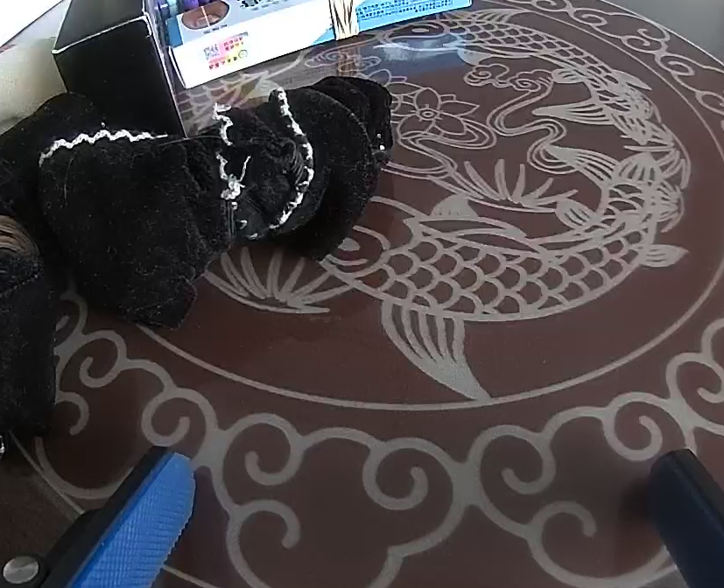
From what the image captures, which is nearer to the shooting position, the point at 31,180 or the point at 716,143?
the point at 31,180

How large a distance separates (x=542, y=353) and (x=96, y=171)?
0.410 ft

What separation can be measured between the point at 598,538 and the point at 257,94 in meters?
0.203

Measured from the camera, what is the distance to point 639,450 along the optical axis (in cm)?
11.4

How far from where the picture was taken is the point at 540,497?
111 millimetres

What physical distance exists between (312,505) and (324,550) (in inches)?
0.44

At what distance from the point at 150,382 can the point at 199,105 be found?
0.129 m

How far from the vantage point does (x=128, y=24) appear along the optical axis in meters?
0.145

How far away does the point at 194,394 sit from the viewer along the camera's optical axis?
0.134 metres

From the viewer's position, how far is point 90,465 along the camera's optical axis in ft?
0.405

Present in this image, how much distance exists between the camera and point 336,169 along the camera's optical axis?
0.142 m

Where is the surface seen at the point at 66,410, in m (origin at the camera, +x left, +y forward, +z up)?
(0.085, 0.133, -0.033)

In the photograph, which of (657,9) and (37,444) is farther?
(657,9)

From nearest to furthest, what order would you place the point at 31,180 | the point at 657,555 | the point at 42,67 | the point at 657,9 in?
the point at 657,555 < the point at 31,180 < the point at 42,67 < the point at 657,9

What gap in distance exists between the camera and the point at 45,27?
31.5 cm

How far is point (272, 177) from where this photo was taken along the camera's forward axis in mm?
133

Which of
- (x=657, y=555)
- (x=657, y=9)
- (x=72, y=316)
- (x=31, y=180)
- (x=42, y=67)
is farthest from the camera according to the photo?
(x=657, y=9)

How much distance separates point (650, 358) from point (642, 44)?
191mm

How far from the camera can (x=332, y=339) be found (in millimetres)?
140

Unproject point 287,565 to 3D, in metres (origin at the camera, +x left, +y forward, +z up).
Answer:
(0.018, 0.107, -0.060)

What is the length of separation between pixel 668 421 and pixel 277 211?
116 millimetres

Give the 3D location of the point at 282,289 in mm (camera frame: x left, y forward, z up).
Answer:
(23, 151, 1)

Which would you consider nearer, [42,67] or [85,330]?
[85,330]
